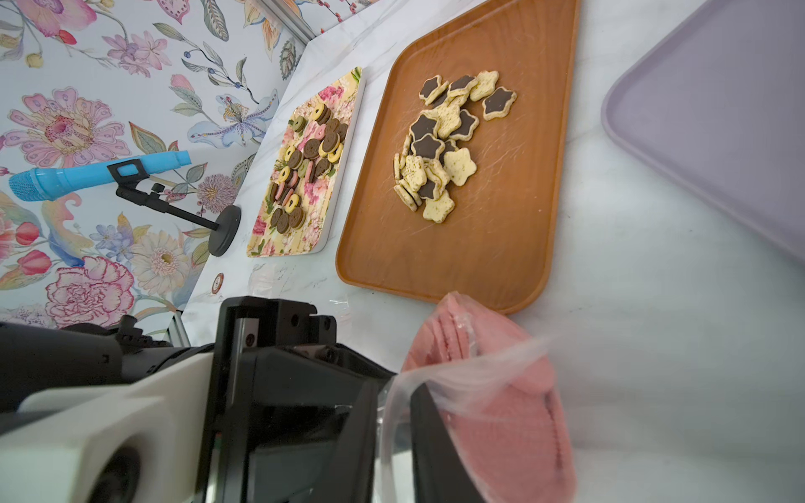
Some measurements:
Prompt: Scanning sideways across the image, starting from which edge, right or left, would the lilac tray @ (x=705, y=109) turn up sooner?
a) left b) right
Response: b)

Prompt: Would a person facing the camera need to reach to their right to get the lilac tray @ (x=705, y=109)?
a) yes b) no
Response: b)

